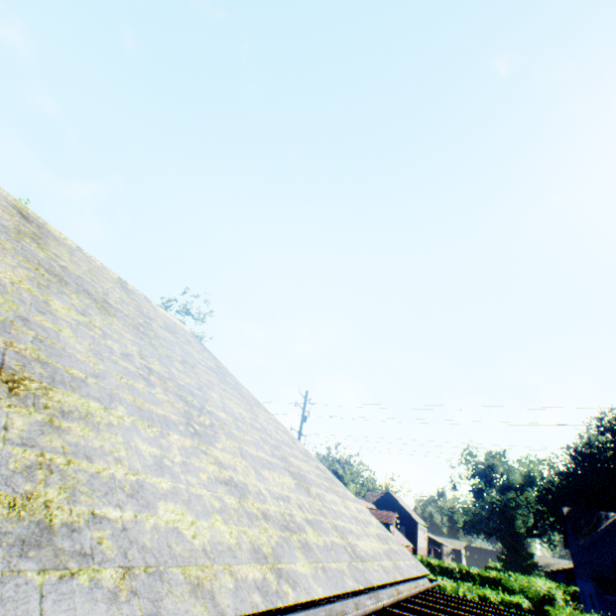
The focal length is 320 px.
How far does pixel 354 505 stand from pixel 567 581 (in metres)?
83.8

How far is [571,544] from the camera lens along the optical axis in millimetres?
42069

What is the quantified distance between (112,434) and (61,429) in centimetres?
43

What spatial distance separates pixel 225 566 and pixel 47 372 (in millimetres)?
2013

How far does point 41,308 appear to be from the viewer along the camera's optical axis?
322 cm

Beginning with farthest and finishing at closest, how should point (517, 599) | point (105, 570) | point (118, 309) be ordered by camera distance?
point (517, 599) > point (118, 309) > point (105, 570)

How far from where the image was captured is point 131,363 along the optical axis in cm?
389

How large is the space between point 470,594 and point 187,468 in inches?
1318

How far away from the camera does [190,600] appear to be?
1838mm

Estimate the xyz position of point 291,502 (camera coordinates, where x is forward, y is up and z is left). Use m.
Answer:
(4.36, -2.68, 0.24)

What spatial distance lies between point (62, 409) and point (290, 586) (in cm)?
238

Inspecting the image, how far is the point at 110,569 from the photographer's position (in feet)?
5.28

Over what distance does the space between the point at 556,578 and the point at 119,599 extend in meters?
90.1

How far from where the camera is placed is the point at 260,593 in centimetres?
236

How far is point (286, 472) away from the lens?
5267 millimetres

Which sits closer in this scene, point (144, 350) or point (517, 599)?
point (144, 350)

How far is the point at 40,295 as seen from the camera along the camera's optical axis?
3449 millimetres

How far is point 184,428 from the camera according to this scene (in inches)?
142

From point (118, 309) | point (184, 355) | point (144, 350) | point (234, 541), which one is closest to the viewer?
point (234, 541)

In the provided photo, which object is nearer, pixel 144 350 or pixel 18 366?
pixel 18 366

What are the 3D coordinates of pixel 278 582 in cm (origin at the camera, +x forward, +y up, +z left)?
(264, -230, 25)

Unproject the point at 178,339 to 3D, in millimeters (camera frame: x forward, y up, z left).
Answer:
(6862, -704, 2833)

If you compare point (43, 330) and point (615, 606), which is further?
point (615, 606)
